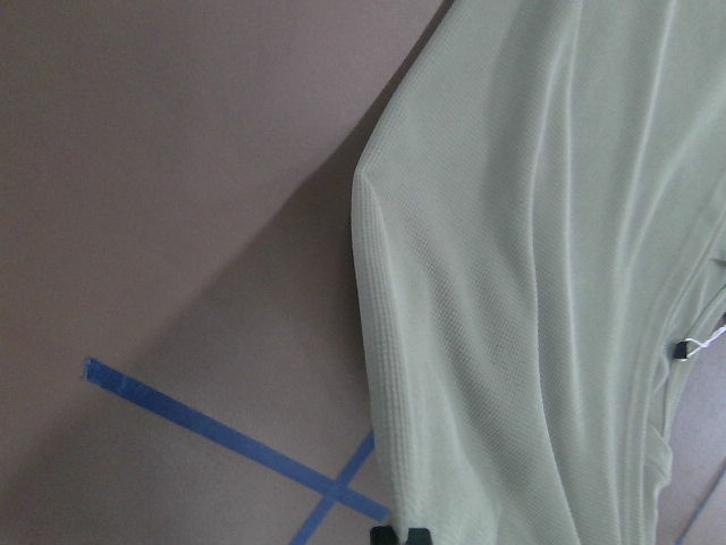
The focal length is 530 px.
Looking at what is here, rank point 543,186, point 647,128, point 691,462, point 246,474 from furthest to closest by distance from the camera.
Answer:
point 691,462
point 647,128
point 543,186
point 246,474

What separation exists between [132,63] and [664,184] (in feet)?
1.220

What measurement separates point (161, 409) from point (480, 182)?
20.9cm

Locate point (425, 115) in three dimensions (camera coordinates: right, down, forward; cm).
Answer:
(3.4, -8.7, 28.5)

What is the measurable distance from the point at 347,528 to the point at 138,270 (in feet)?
0.645

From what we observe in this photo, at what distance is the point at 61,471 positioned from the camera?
0.790ft

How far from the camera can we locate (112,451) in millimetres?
249

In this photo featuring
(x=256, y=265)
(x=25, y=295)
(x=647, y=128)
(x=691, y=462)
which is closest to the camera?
(x=25, y=295)

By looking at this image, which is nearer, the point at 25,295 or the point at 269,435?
the point at 25,295

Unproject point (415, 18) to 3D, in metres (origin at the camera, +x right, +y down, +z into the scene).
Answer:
(0.027, -0.134, 0.275)

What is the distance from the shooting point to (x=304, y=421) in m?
0.293

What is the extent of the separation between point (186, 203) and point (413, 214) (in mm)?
115

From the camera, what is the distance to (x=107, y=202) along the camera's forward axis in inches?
8.96

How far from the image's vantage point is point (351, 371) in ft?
0.983

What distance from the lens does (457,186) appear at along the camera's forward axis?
300 millimetres

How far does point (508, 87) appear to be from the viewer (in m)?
0.303

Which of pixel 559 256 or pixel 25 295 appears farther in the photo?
pixel 559 256

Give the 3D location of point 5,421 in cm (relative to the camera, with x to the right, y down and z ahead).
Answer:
(-15.6, 6.4, 22.8)

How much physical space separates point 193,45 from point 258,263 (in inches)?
4.02

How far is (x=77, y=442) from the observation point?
24.1 centimetres

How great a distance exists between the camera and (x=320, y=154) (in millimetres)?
265

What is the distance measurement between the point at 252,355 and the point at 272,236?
62 mm

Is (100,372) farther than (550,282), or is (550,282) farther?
(550,282)
